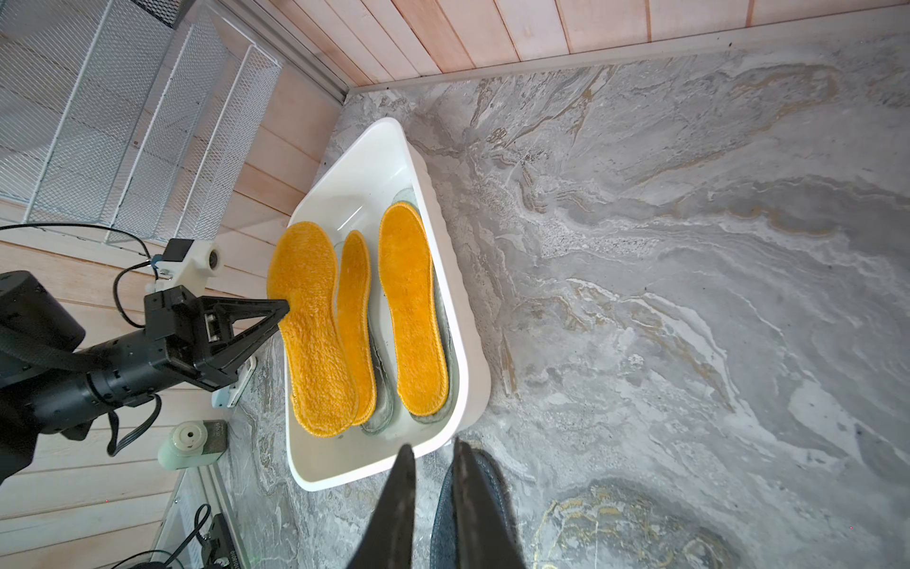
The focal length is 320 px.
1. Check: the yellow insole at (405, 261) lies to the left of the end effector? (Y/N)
Y
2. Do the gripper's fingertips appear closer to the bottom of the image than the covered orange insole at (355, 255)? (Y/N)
Y
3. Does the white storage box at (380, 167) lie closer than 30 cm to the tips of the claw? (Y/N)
N
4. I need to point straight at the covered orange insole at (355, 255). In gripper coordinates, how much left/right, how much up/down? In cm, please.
11.2 cm left, 7.4 cm down
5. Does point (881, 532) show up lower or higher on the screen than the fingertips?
lower
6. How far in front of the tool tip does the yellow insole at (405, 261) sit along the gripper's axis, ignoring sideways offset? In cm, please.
27.3 cm
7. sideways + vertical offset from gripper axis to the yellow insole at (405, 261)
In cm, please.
3.8 cm left, 5.7 cm down
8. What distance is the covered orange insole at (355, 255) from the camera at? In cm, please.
42.6 cm
